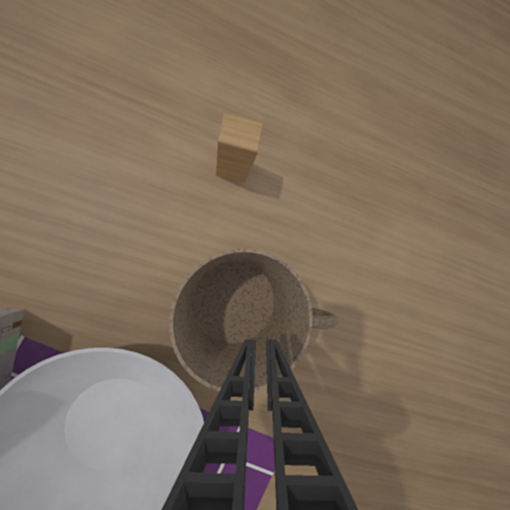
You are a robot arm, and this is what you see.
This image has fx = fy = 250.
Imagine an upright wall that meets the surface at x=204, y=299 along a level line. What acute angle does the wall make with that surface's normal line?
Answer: Approximately 0 degrees.
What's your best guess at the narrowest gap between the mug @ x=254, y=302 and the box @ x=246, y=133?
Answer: Approximately 7.2 cm.
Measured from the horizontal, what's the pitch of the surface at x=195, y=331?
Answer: Approximately 85 degrees.
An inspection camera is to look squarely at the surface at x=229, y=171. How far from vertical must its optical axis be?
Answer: Approximately 90 degrees.
